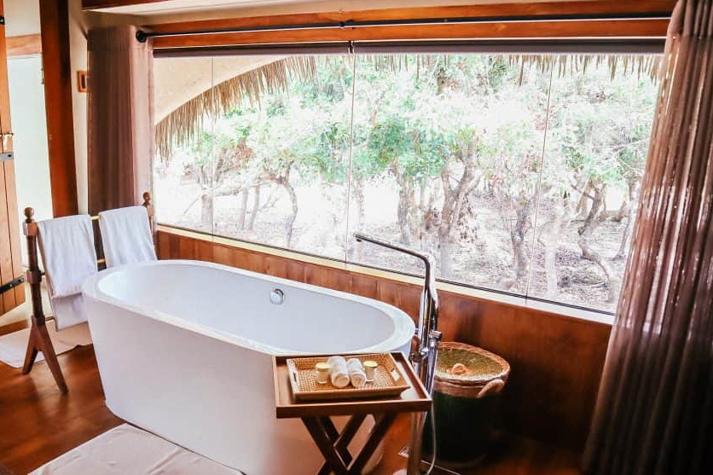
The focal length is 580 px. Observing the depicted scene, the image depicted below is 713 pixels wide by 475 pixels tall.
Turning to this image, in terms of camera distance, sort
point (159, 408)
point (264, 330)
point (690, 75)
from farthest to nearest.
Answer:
point (264, 330) → point (159, 408) → point (690, 75)

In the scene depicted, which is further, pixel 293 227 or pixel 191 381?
pixel 293 227

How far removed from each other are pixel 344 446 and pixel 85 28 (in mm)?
3400

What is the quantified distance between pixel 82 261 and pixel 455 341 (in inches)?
81.5

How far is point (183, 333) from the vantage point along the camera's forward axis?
247cm

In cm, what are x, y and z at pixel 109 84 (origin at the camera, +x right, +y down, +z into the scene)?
(-166, -103, 387)

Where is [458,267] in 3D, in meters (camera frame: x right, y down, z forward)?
(0.64, 0.19, 3.64)

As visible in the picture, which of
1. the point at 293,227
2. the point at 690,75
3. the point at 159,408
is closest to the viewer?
the point at 690,75

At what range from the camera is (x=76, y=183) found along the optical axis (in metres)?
4.12

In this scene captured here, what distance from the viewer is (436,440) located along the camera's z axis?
8.51ft

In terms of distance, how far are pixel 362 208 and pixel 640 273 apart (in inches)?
66.3

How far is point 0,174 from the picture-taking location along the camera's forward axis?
3818 millimetres

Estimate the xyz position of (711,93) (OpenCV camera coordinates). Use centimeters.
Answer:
(133, -54, 221)

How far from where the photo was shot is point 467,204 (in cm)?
364

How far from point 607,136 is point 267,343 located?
7.21 feet

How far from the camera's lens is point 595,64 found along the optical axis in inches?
114

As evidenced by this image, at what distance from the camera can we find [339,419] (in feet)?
7.62

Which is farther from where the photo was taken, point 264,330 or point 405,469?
point 264,330

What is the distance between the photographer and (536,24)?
2.62 m

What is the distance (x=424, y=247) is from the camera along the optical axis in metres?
3.70

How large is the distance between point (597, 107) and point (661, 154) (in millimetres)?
875

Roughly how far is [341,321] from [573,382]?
3.74ft

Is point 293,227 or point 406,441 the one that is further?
point 293,227
